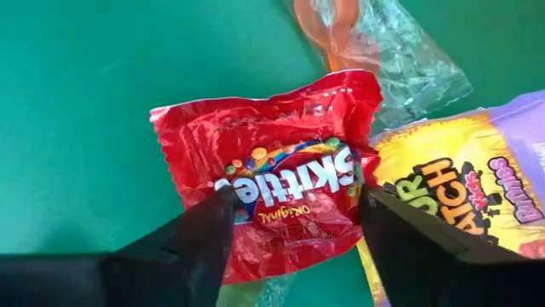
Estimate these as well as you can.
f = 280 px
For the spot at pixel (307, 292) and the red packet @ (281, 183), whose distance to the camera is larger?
spot at pixel (307, 292)
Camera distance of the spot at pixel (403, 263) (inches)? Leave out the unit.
3.1
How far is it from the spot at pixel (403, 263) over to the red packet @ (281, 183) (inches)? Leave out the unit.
1.7
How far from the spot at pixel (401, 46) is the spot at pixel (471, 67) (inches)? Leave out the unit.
1.2
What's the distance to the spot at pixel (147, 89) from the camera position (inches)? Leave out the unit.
4.0
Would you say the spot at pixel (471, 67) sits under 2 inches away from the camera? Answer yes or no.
no
